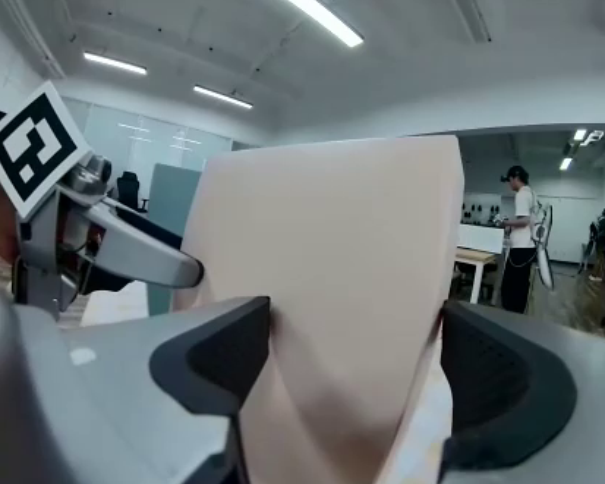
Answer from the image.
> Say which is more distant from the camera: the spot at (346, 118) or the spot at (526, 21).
The spot at (346, 118).
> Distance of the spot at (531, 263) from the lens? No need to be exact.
1.5 m.
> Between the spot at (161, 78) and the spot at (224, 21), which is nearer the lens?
The spot at (224, 21).
